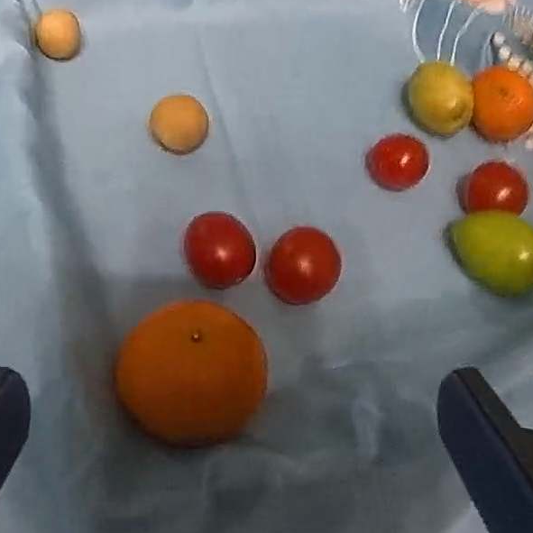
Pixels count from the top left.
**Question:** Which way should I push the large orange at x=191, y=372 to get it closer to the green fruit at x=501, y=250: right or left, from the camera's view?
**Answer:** Right.

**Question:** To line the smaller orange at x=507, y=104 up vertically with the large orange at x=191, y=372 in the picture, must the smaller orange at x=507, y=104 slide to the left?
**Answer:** Yes.

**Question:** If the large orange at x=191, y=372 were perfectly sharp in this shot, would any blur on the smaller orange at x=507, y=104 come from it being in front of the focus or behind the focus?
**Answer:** Behind the focus.

